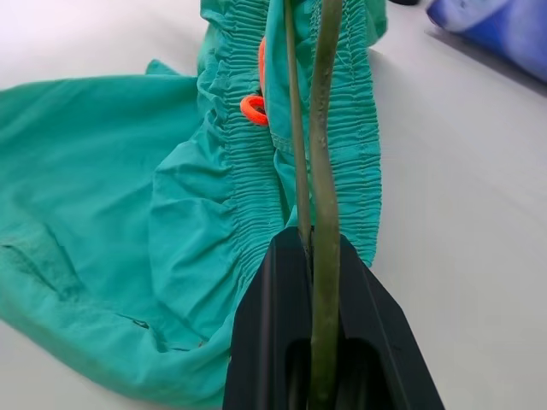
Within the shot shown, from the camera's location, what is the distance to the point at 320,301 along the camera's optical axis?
2.50 inches

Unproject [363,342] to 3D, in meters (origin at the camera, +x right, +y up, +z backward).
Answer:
(0.016, -0.024, -0.059)

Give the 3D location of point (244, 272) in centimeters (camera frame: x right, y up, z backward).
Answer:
(-1.0, -2.5, -12.4)

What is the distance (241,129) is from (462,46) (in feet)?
1.585

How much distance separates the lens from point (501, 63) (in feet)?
1.515

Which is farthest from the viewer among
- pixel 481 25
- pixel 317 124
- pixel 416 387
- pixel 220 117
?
pixel 481 25

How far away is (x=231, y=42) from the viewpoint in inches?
5.91

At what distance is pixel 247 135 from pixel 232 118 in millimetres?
11

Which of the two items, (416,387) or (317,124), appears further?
(317,124)

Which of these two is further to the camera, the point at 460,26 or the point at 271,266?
the point at 460,26

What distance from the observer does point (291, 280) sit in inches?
2.69

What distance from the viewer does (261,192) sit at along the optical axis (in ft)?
0.453

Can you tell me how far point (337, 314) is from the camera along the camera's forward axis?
0.062m

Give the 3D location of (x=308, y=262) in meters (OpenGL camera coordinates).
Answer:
(0.008, -0.012, -0.073)

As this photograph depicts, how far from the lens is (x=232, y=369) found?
5.5 cm

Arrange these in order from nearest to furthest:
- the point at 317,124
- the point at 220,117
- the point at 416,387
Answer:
the point at 416,387 < the point at 317,124 < the point at 220,117

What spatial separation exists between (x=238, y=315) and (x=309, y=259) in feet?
0.065

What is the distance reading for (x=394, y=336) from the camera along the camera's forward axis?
0.061 meters

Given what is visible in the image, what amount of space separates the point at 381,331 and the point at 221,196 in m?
0.094

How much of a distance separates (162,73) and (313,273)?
0.290 m

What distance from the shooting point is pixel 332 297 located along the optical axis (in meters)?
0.064

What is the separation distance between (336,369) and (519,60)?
49.8 cm
